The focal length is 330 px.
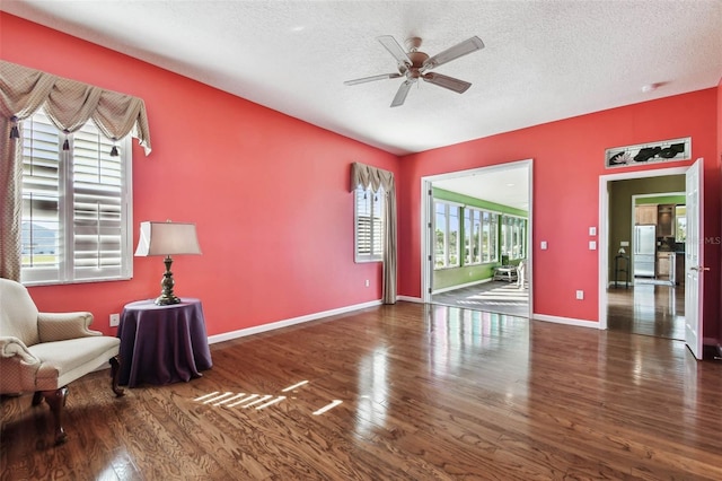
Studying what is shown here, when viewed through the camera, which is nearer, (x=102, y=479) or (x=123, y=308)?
(x=102, y=479)

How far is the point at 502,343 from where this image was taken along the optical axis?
153 inches

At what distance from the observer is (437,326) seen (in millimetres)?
4680

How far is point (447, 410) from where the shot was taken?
2.36 meters

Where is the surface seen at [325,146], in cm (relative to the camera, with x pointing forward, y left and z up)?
(530, 57, 151)

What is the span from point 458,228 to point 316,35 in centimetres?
721

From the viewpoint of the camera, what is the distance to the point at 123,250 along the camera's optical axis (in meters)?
3.21

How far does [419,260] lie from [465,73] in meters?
3.66

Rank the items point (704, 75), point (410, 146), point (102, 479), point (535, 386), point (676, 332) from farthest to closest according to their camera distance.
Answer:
point (410, 146) > point (676, 332) > point (704, 75) > point (535, 386) > point (102, 479)

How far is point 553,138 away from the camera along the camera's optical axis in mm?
4918

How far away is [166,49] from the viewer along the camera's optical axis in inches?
123

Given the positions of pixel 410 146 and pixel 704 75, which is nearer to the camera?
pixel 704 75

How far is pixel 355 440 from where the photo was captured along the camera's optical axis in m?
2.00

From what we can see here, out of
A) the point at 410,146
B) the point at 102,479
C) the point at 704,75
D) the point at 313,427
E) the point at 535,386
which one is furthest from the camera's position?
the point at 410,146

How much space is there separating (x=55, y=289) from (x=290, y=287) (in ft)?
8.23

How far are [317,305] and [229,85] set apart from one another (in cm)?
323

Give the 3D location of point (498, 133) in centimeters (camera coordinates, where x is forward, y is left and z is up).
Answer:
(543, -226, 176)

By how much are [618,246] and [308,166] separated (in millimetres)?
8902

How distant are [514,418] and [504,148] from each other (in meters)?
4.34

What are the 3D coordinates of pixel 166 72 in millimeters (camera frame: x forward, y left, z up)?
(3498, 2065, 1778)

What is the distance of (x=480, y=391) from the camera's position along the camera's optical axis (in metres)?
2.66

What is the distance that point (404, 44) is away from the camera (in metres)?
2.99
